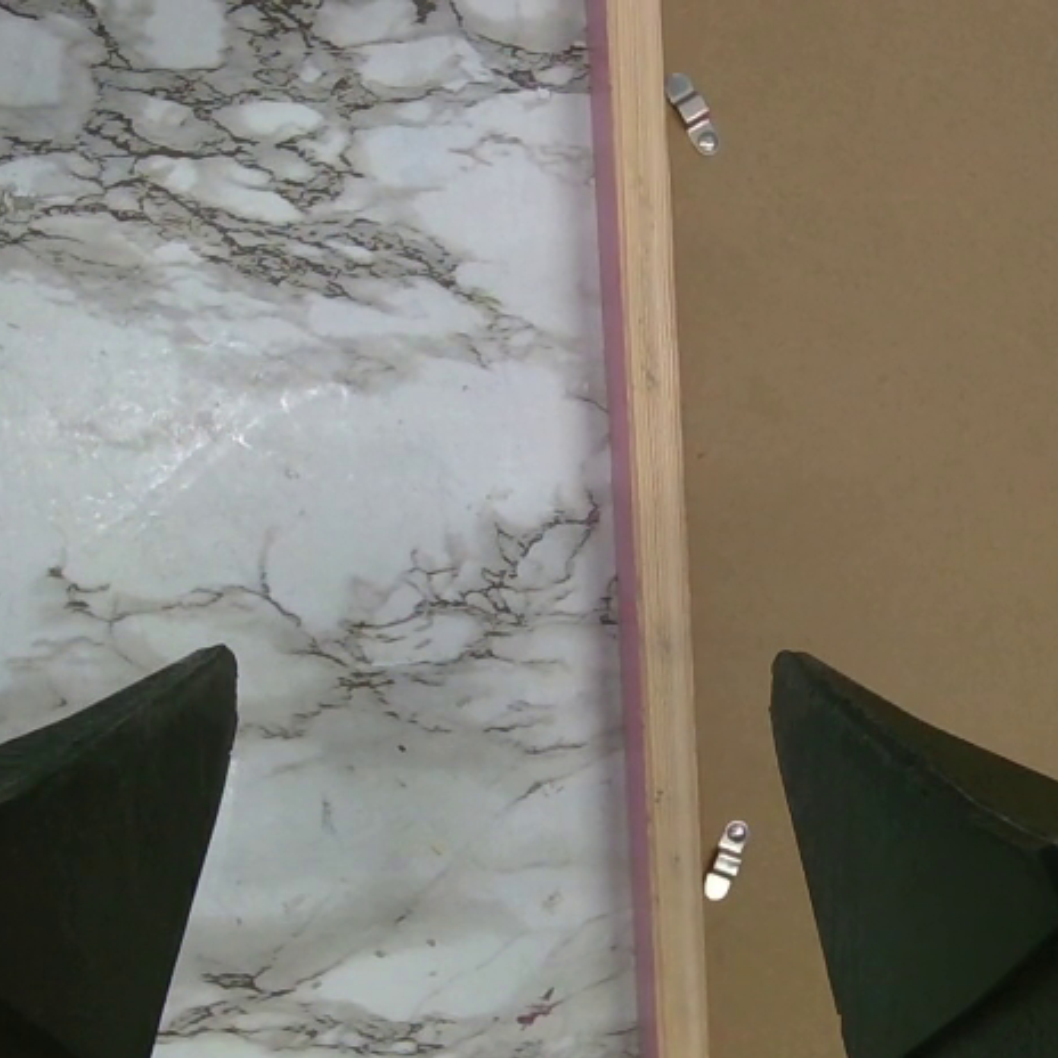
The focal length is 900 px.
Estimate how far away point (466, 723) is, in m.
0.257
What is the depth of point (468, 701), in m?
0.256
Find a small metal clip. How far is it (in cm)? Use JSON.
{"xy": [726, 865], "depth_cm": 26.8}
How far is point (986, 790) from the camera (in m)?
0.088
